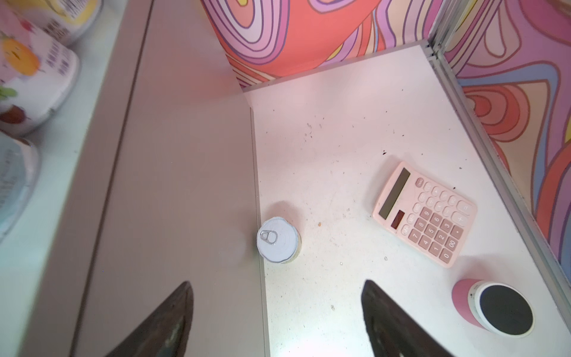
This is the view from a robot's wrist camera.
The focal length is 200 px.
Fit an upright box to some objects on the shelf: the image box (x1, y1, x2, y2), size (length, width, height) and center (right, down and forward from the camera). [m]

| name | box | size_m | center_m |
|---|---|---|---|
| pink calculator | [372, 162, 477, 267] | [0.142, 0.119, 0.040] | [0.242, 0.055, 0.368] |

